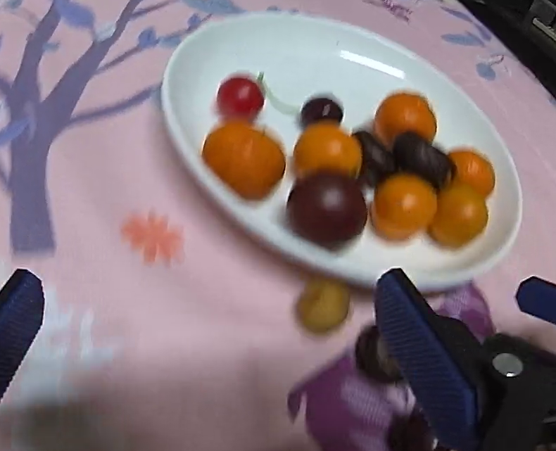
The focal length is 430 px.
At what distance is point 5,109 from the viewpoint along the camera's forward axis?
0.23m

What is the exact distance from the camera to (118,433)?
0.501 feet

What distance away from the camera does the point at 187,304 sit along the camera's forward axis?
0.20 m

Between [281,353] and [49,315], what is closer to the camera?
[49,315]

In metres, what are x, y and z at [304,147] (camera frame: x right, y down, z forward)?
(0.015, -0.042, 0.234)

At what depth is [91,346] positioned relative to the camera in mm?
169

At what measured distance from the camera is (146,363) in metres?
0.17

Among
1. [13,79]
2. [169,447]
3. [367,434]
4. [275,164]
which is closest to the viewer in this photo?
[169,447]

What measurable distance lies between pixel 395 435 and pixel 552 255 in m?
0.20

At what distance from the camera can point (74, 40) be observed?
283 millimetres

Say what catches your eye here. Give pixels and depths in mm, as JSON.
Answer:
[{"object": "small red fruit", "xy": [241, 98], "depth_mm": 254}, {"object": "white plate", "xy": [285, 47], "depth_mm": 331}]

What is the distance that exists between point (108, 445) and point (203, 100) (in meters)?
0.21

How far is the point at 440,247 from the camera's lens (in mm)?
254

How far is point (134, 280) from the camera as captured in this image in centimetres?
19.3

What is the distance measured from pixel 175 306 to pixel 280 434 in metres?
0.07

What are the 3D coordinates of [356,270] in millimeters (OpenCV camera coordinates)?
(35, 20, 190)

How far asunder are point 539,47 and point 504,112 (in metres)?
0.75
